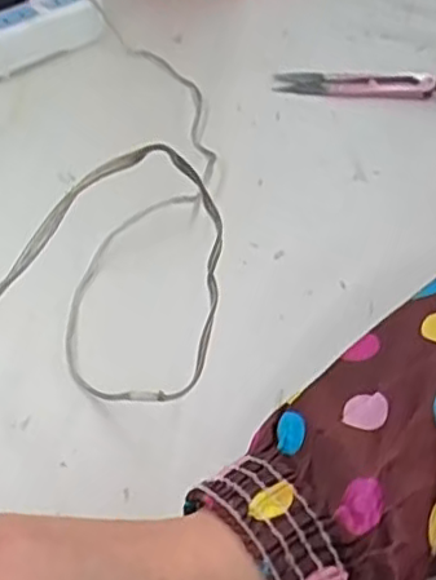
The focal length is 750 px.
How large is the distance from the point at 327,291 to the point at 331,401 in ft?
0.41

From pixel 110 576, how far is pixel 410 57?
470 mm

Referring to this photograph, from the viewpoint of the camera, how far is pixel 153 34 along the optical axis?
54.7 centimetres

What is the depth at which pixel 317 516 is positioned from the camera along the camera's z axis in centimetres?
22.5

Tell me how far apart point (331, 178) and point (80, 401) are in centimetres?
20.8

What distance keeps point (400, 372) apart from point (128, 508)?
116 mm

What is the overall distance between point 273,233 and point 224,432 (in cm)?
13.2

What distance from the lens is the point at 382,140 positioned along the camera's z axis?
0.47 metres

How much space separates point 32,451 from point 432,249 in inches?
9.12

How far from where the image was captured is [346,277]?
37.9cm

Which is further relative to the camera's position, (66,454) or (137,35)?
(137,35)

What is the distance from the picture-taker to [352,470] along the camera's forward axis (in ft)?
0.76

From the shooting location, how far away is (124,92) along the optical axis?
1.675ft

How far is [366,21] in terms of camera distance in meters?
0.57

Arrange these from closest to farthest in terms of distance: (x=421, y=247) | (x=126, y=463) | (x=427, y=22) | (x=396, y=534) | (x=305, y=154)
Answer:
1. (x=396, y=534)
2. (x=126, y=463)
3. (x=421, y=247)
4. (x=305, y=154)
5. (x=427, y=22)

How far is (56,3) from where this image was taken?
0.53 m

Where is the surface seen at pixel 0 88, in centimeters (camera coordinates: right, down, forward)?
(-14.3, -13.3, 49.7)

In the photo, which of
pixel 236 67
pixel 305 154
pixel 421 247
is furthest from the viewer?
pixel 236 67

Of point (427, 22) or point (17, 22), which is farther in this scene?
point (427, 22)

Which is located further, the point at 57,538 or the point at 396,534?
the point at 396,534

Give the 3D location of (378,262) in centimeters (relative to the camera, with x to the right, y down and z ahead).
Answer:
(8.1, -1.3, 38.9)

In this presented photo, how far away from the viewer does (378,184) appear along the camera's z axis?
1.442 ft

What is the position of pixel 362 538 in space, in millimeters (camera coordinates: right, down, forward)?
(43, 74, 224)
